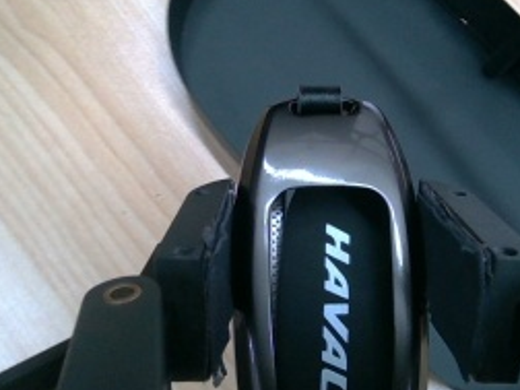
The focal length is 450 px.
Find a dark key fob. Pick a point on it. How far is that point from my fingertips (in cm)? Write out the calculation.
Where the fingertips would meet: pixel (323, 215), depth ≈ 11.2 cm
Dark key fob: pixel (329, 318), depth ≈ 8.6 cm
Ahead = object depth − fingertip depth = 8.6 − 11.2 = -2.6 cm
Right of the fingertips ≈ -0.1 cm
Down from the fingertips ≈ 1.8 cm
Straight-line distance = √(ahead² + right² + down²) = √((-2.6)² + (-0.1)² + 1.8²) = 3.2 cm
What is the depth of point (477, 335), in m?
0.072
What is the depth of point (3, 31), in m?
0.246
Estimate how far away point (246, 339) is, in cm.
8.8
